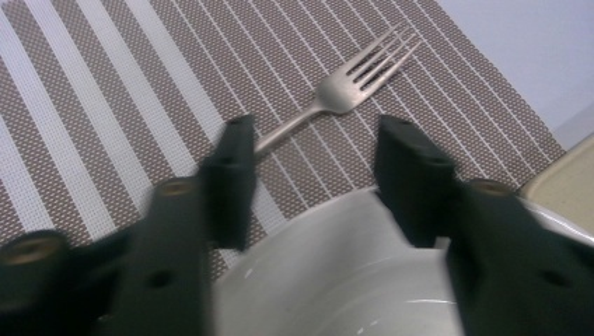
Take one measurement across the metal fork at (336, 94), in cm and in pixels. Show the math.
Physical span ≈ 2.3 cm
Edge pixels: (324, 77), (349, 111)
Apparent span = √((349 - 324)² + (111 - 77)²) = 42 px
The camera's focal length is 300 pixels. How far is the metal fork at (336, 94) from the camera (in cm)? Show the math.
Depth = focal length × physical span / apparent span = 300 × 2.3 / 42 = 16.4 cm
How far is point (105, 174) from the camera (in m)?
0.139
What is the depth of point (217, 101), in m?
0.154
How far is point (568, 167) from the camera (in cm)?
16.1
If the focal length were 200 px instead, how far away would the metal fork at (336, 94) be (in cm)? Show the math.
Depth = focal length × physical span / apparent span = 200 × 2.3 / 42 = 11.0 cm
